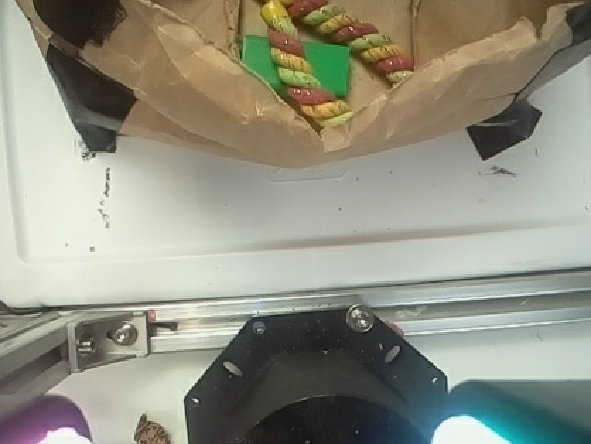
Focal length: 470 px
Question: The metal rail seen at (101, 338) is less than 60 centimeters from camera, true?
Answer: Yes.

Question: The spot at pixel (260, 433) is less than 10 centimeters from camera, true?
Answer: No.

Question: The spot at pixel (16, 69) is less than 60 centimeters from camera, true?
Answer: Yes.

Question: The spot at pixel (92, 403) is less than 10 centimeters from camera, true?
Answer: No.

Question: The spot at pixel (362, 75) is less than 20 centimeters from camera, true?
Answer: No.

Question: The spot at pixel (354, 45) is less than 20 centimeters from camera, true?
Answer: No.

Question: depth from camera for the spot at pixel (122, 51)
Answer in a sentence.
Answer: It's 17.3 centimeters away.

